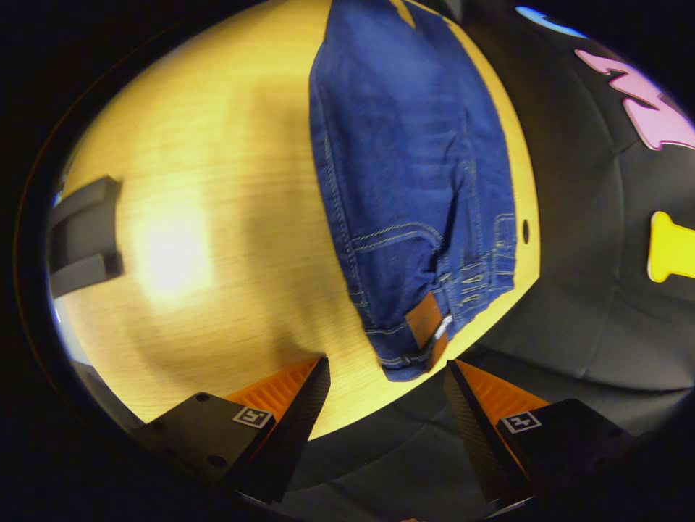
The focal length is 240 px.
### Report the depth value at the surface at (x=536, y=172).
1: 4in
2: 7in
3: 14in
3

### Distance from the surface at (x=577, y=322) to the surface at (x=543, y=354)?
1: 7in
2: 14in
1

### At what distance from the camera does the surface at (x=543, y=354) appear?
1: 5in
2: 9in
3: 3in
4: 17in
4

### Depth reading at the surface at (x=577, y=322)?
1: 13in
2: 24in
1

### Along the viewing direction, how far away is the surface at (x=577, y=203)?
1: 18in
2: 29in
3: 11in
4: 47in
3

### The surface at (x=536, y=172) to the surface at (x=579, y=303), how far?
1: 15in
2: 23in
1

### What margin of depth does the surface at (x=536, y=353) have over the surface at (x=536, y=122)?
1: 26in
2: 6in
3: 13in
2

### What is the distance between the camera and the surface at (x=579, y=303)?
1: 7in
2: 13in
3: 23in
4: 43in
2

